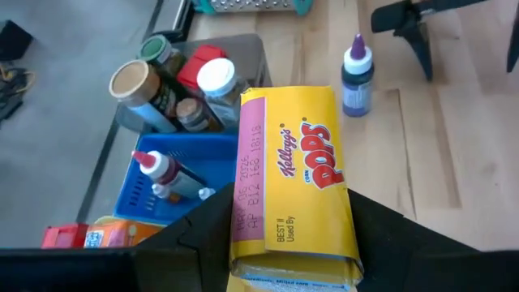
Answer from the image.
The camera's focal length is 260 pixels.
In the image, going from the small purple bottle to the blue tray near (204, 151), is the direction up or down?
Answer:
down
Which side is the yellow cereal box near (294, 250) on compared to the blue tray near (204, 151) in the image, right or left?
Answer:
right
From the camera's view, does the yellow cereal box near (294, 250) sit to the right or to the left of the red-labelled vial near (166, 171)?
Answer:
right
